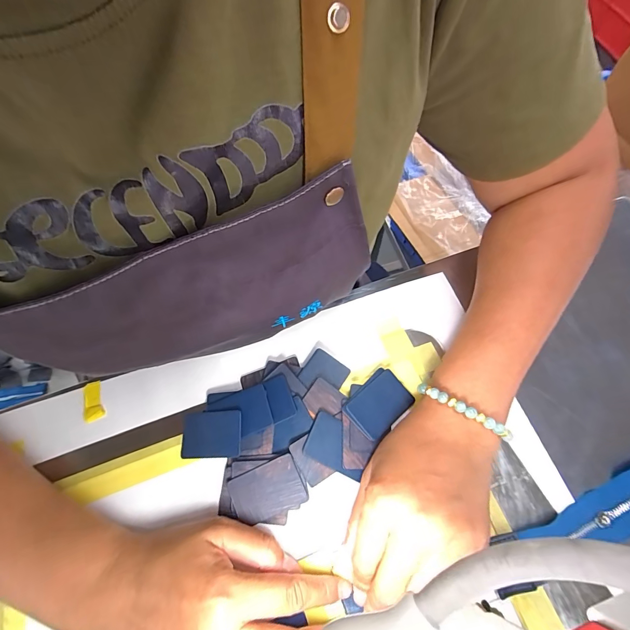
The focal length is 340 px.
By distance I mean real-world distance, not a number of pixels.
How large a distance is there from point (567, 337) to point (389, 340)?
0.160 meters

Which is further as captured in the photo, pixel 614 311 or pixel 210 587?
pixel 614 311

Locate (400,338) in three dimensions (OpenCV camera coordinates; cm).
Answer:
(7.6, 2.1, 30.8)

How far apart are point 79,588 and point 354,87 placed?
0.323m

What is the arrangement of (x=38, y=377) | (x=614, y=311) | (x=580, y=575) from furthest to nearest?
(x=38, y=377) → (x=614, y=311) → (x=580, y=575)

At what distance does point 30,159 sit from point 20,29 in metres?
0.052

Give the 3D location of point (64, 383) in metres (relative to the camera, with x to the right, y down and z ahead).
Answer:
(-0.424, 0.116, 0.583)

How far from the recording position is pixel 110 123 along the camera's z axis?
0.467 feet

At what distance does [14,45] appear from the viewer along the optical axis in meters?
0.115

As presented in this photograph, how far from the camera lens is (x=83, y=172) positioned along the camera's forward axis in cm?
15.8

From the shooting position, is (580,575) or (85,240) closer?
(580,575)

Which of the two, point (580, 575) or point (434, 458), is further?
point (434, 458)

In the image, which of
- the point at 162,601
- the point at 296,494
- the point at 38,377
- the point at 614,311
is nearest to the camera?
the point at 162,601

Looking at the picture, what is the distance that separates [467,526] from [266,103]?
243 millimetres

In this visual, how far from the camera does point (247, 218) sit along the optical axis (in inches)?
7.01

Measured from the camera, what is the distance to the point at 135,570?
0.691ft

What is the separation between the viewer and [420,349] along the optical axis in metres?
0.302

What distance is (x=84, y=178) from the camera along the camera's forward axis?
0.525 ft

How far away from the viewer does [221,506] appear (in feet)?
0.842

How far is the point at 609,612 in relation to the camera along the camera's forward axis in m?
0.124

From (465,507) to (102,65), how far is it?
26.8 centimetres

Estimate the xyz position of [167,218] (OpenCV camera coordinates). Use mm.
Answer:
(-74, -48, 172)

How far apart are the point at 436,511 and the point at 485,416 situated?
0.070m
